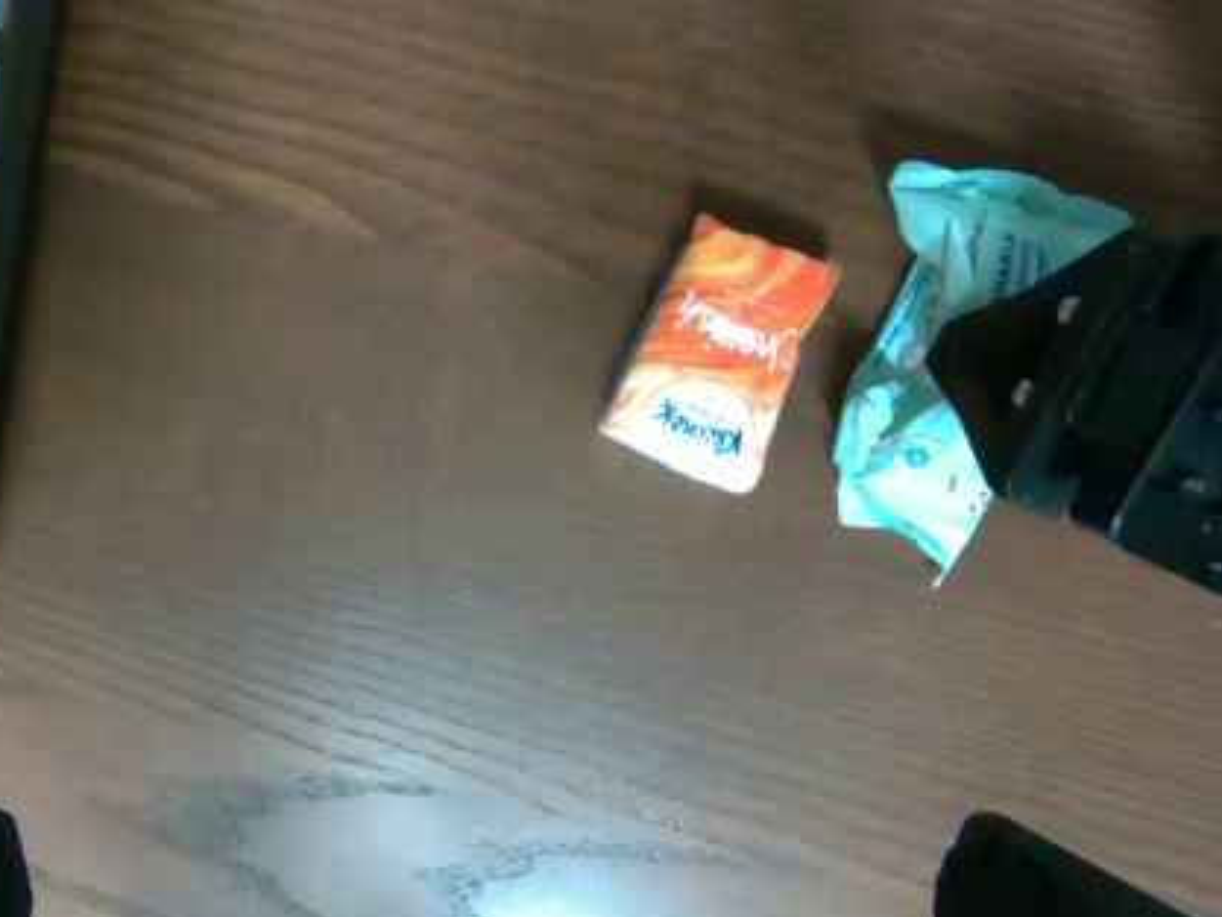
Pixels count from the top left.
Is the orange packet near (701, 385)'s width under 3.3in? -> Yes
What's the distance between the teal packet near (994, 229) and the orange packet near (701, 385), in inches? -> I get 3.6in.
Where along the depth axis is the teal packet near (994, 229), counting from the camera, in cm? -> Approximately 27.0cm.
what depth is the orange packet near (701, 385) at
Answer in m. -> It's 0.287m away.
